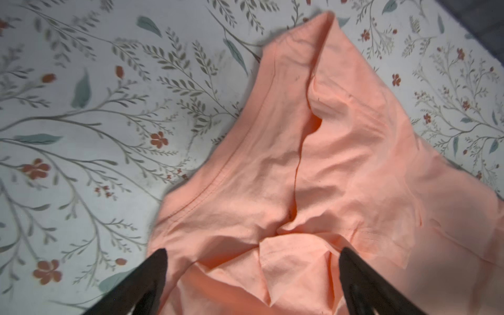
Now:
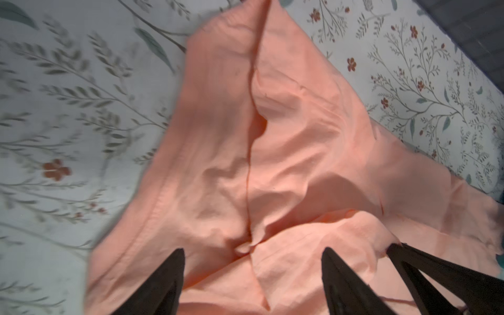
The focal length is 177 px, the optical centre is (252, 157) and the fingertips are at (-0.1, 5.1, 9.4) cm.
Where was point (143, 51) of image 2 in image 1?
[227, 56]
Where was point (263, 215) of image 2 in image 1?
[308, 202]
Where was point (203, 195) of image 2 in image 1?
[258, 176]
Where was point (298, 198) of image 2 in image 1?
[341, 193]
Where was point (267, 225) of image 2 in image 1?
[310, 213]
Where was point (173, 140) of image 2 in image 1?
[241, 127]
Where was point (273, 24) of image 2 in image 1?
[331, 40]
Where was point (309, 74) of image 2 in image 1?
[358, 85]
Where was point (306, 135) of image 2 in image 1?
[351, 138]
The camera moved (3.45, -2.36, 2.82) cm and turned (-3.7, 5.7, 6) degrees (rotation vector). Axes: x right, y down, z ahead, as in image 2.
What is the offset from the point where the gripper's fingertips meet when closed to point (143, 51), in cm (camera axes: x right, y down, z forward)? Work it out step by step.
In image 1: (227, 56)
Lens distortion: small
Without the rotation = (227, 56) rotated by (3.7, -5.7, -6) degrees = (196, 42)
Shift in x = 196 - 143 = 53 px
Pixels from centre = 196 - 252 = -56 px
Depth = (focal length * move right - pixels from centre * move ahead) / shift = (177 * 3.45 - (-56) * 2.82) / 53 = (610.65 - (-157.92)) / 53 = 768.57 / 53 = 14.5 cm
Right of the camera ≈ -9.0 cm
Down from the camera ≈ -8.2 cm
From the fingertips = (right, down, depth) - fingertips = (-9.0, -8.2, 14.5) - (-0.1, 5.1, 9.4) = (-8.9, -13.3, 5.1) cm
Between the fingers? no
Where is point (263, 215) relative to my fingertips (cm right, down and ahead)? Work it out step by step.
In image 1: (308, 202)
Lens distortion: small
Without the rotation = (308, 202) rotated by (3.7, -5.7, -6) degrees = (292, 184)
Shift in y = 184 - 215 = -31 px
Pixels from centre = 184 - 157 = 27 px
Depth = (focal length * move down - pixels from centre * move ahead) / shift = (177 * (-2.36) - 27 * 2.82) / (-31) = (-417.72 - 76.14) / (-31) = -493.86 / (-31) = 15.9 cm
Right of the camera ≈ 1.0 cm
Down from the camera ≈ 4.8 cm
From the fingertips = (right, down, depth) - fingertips = (1.0, 4.8, 15.9) - (-0.1, 5.1, 9.4) = (1.1, -0.3, 6.5) cm
Between the fingers? no
